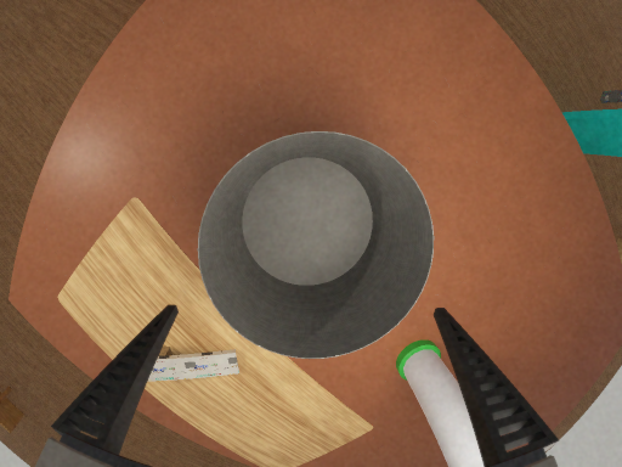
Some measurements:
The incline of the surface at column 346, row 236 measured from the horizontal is 0°.
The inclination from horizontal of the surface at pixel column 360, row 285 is 81°.
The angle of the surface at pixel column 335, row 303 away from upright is 9°.
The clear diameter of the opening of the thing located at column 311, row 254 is 233 millimeters.
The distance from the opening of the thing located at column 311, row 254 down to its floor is 156 millimeters.
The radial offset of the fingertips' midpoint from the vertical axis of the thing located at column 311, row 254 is 41 millimeters.
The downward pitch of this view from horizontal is 75°.
